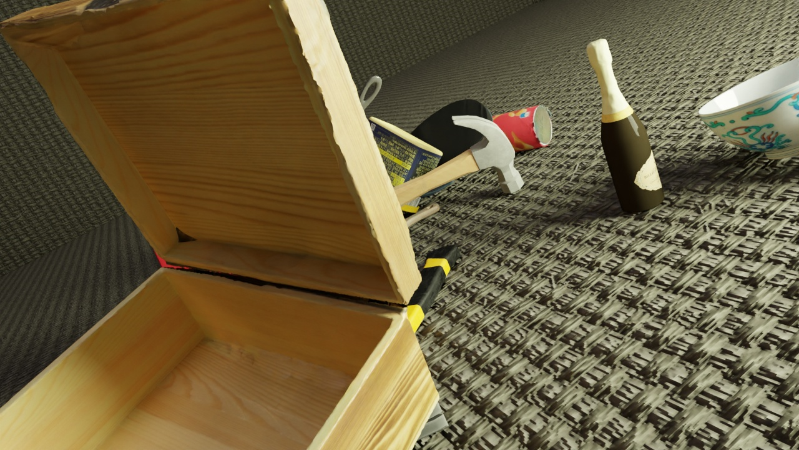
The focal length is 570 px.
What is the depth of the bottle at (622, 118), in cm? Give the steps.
Endpoints: (597, 39), (646, 210)
Actual span ≈ 18.5 cm
Span in the image = sqrt((646 - 597)^2 + (210 - 39)^2) = 178 px
Distance = focal length * actual span / span in the image = 570 * 18.5 / 178 = 59.2 cm
